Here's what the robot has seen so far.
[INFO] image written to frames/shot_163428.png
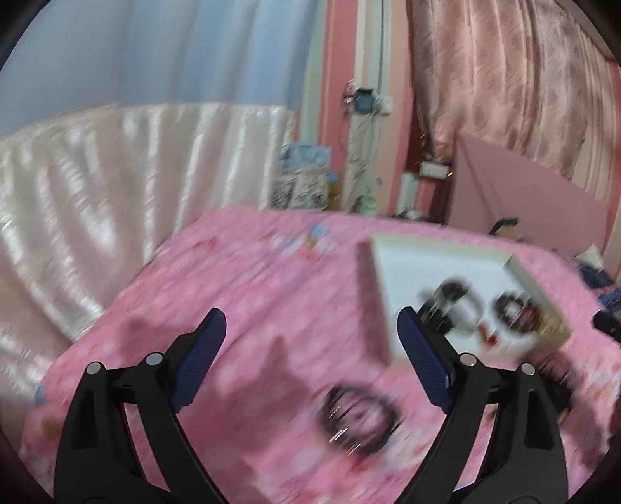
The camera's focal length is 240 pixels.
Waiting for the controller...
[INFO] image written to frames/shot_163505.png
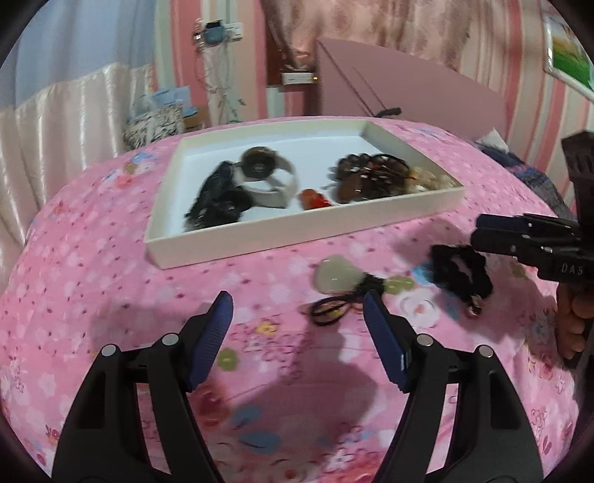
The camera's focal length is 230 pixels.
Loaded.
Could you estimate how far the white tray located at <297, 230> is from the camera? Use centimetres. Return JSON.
{"result_cm": 17.9}
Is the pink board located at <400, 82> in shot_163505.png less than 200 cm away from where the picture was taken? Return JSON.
{"result": true}
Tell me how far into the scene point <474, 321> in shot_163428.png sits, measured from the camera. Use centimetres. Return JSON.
{"result_cm": 25.3}
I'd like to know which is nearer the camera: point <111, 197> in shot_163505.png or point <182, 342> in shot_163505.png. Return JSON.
{"result": "point <182, 342> in shot_163505.png"}
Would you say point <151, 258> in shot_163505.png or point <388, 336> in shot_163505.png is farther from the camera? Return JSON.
{"result": "point <151, 258> in shot_163505.png"}
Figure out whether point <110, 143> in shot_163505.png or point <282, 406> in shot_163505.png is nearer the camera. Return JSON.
{"result": "point <282, 406> in shot_163505.png"}
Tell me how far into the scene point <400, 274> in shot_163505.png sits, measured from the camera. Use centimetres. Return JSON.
{"result_cm": 16.6}
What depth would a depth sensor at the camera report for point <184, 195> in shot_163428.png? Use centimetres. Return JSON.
{"result_cm": 42.5}
